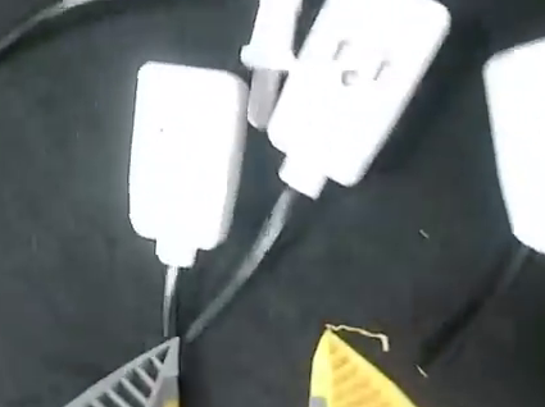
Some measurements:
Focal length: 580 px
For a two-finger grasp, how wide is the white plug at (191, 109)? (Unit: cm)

3.3 cm

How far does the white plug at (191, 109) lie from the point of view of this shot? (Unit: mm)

165 mm

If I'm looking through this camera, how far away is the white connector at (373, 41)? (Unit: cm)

14.6 cm

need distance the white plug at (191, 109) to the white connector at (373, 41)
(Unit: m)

0.051 m

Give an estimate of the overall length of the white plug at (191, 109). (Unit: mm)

58 mm

